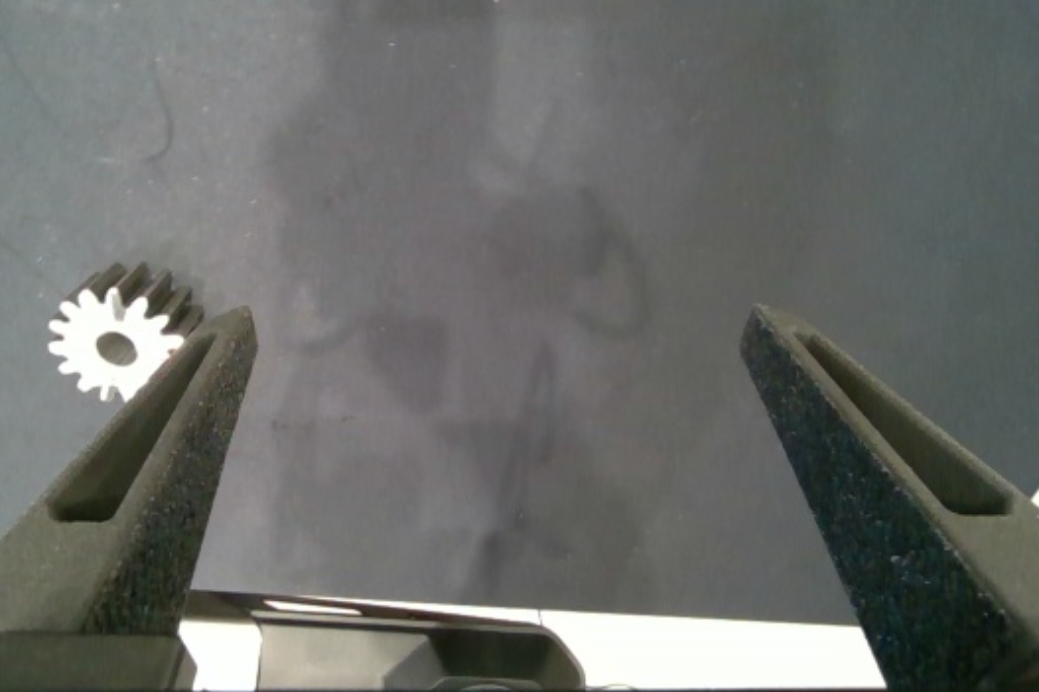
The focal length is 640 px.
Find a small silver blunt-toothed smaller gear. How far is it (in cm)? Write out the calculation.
Location: (127, 318)
Opposite edges: (76, 373), (167, 272)
Size in the image = sqrt((167 - 76)**2 + (373 - 272)**2) = 136 px
Real size ~ 5.3 cm
Distance from the camera = focal length * real size / size in the image = 640 * 5.3 / 136 = 24.9 cm
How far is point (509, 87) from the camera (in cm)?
23.8
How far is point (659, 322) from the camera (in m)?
0.288
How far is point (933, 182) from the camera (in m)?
0.263
